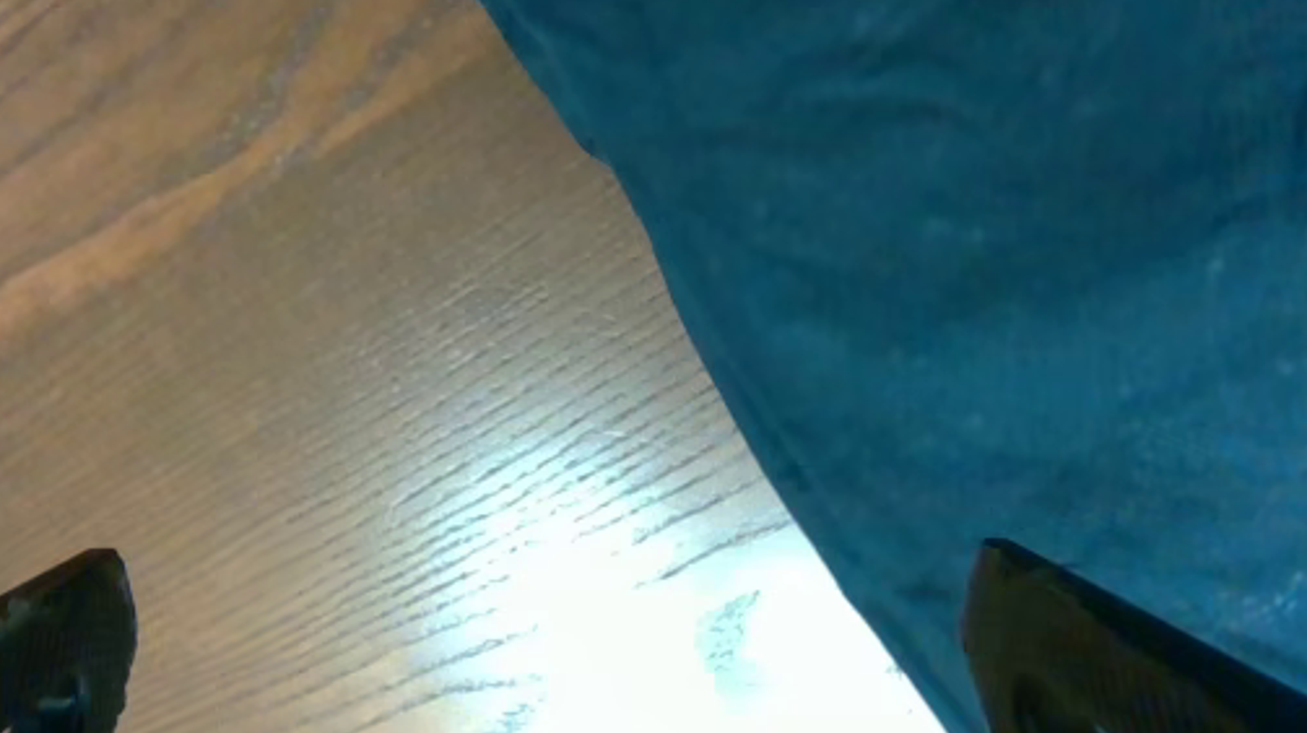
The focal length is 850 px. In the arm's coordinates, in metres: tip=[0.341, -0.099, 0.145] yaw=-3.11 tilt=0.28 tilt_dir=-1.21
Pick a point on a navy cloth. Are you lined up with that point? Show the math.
Navy cloth: at (960, 76)
Where the gripper would land: (593, 339)
Offset right in the image ≈ 0.095 m
Offset up in the image ≈ 0.074 m
Image right, in the arm's axes = (cos(yaw), sin(yaw)) = (cos(-3.11), sin(-3.11)) = (-1.000, -0.032)
Image up, in the arm's axes = (-sin(yaw), cos(yaw)) = (0.032, -1.000)
Move = offset right × image right + offset up × image up = 0.095 × (-1.000, -0.032) + 0.074 × (0.032, -1.000) = (-0.093, -0.077) m
Goal = tip + move = (0.341, -0.099) + (-0.093, -0.077) = (0.248, -0.176) m
Length of the move = √((-0.093)² + (-0.077)²) = 0.121 m
Lined up (within 0.02 m)? 0.121 ≥ 0.02, so no
